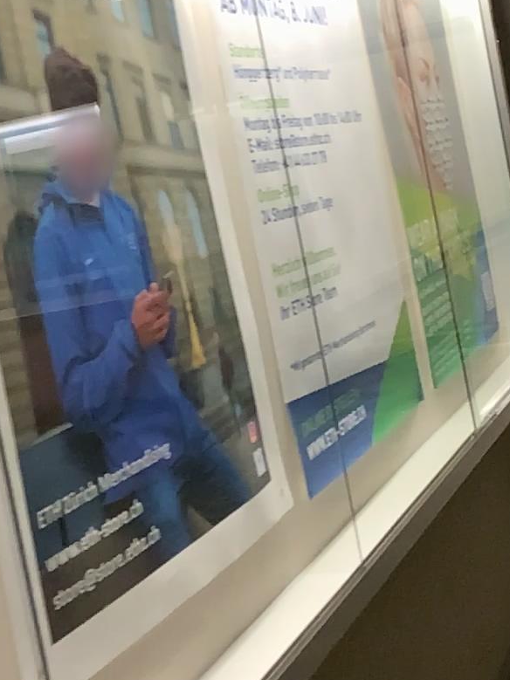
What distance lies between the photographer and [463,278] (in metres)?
3.80

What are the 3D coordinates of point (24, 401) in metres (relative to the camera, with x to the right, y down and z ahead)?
(-0.29, 0.07, 1.79)

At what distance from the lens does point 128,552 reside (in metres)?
1.95

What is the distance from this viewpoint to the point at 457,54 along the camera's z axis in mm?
3904

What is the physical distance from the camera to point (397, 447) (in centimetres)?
304

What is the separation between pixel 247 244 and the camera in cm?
246

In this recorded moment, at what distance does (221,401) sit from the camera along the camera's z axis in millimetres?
2306

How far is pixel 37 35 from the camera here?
6.23ft

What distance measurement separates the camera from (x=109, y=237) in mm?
2002

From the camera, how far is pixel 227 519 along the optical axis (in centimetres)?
222
